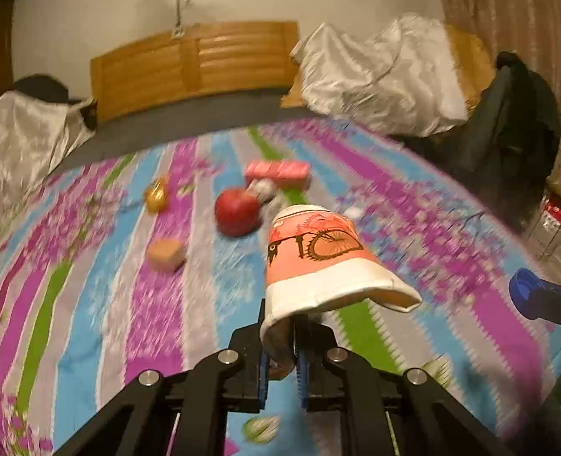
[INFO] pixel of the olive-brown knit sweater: Can't see any olive-brown knit sweater.
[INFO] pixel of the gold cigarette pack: No gold cigarette pack in view.
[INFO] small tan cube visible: YES.
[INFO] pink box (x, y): (277, 173)
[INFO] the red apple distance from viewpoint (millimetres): 383
